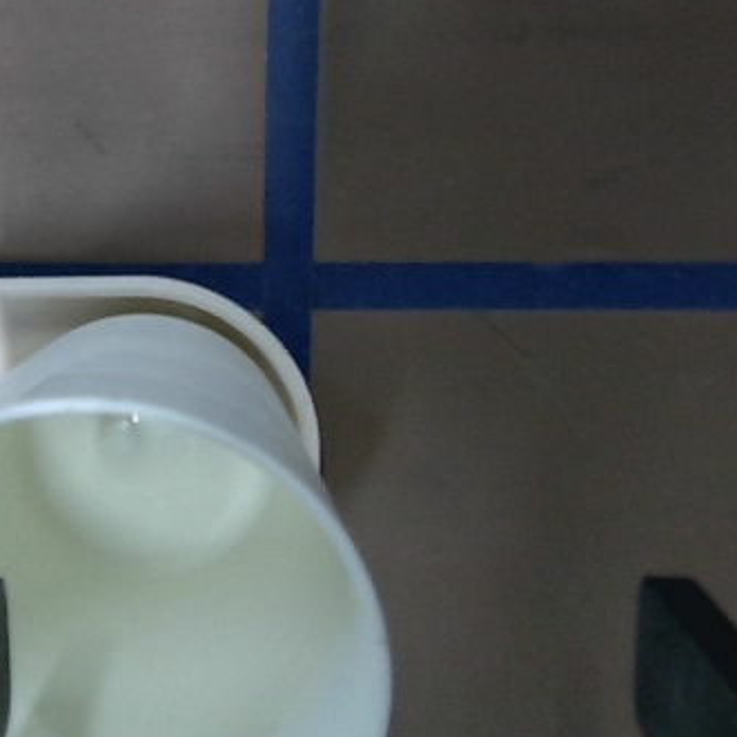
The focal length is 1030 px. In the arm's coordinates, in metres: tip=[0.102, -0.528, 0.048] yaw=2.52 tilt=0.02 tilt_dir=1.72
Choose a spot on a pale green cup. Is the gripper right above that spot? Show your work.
Pale green cup: pixel (94, 562)
Going straight down, the gripper lands at: (310, 474)
Offset right in the picture: about -0.044 m
Offset up in the picture: about -0.017 m
Picture right, in the arm's axes = (cos(yaw), sin(yaw)) = (cos(2.52), sin(2.52)) = (-0.813, 0.582)
Picture up, in the arm's axes = (-sin(yaw), cos(yaw)) = (-0.582, -0.813)
Move = offset right * picture right + offset up * picture up = -0.044 * (-0.813, 0.582) + (-0.017) * (-0.582, -0.813) = (0.046, -0.012) m
Target = tip + move = (0.102, -0.528) + (0.046, -0.012) = (0.148, -0.540) m
Distance to move = sqrt(0.046^2 + (-0.012)^2) = 0.048 m
Lined up (within 0.02 m)? 0.048 >= 0.02, so no
